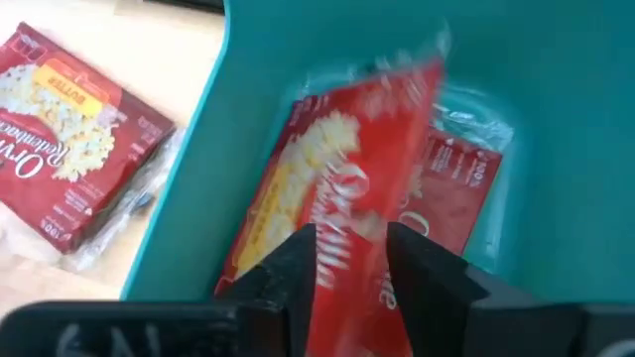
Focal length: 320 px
From the fingertips, how far forward (along the gripper axis) is the teal basket near (189,198)? Answer in cm. -> Approximately 3.0 centimeters.
Am I to the right of the teal basket near (189,198), meaning I should slide left? (yes/no) -> Yes.
